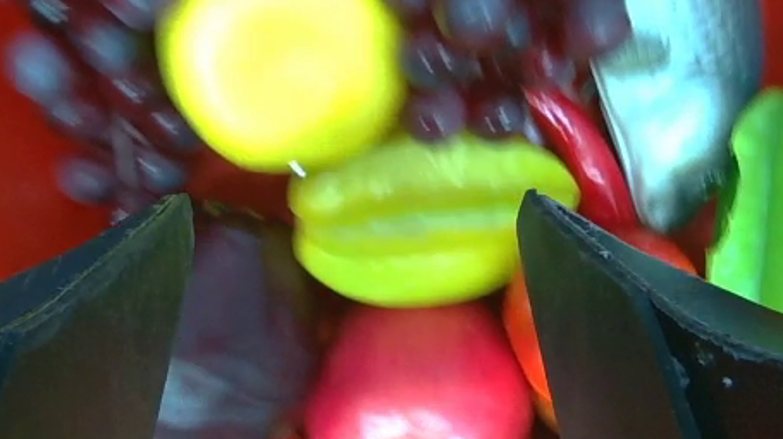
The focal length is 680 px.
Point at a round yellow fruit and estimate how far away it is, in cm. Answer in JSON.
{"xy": [279, 35], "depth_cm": 18.6}
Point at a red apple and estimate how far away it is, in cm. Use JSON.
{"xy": [420, 410], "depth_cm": 20.6}
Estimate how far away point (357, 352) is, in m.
0.223
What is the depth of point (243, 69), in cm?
18.8
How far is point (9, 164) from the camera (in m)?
0.195
